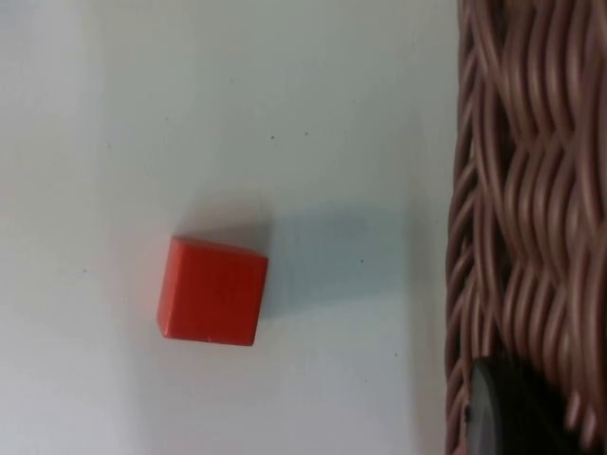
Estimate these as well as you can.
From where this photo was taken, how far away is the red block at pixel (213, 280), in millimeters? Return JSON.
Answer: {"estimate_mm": 185}
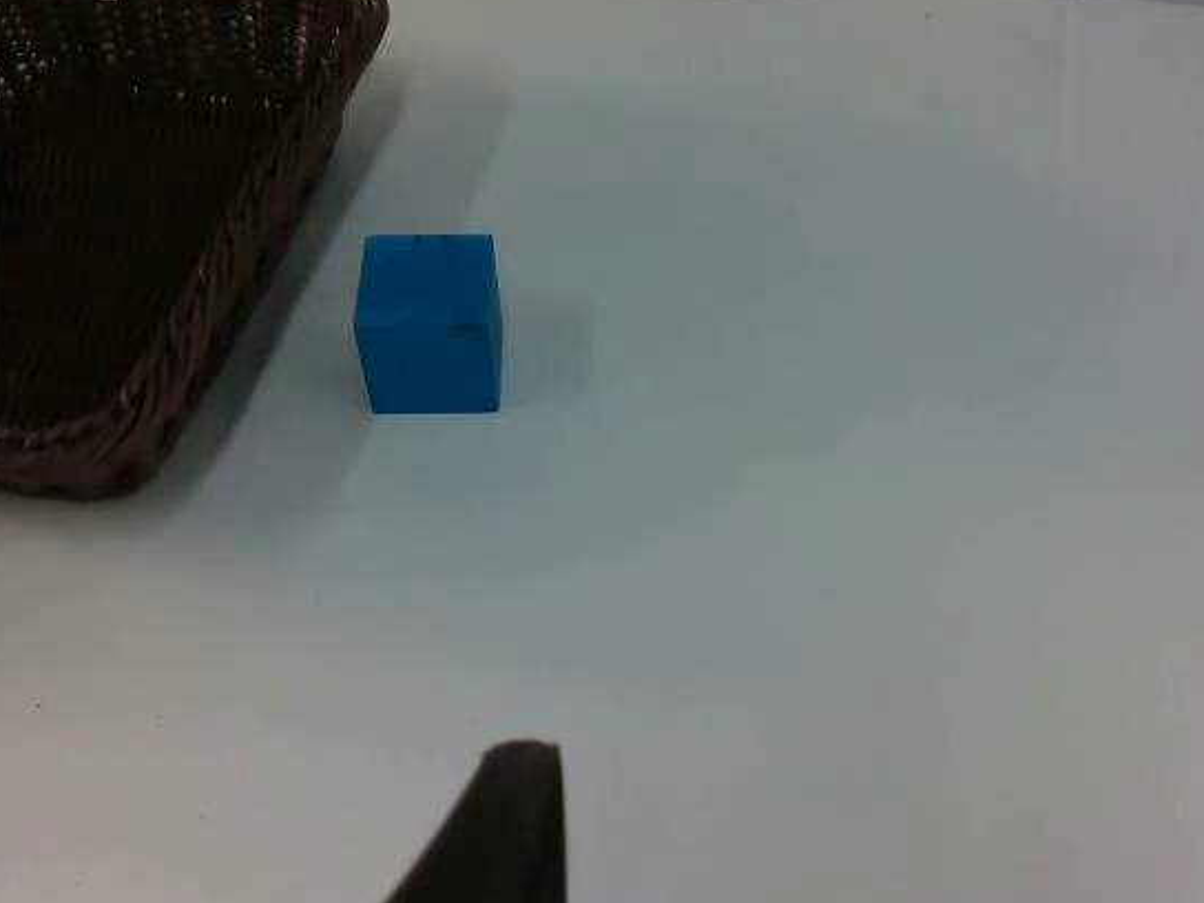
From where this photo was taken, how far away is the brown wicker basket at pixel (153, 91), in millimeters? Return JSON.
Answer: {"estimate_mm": 590}
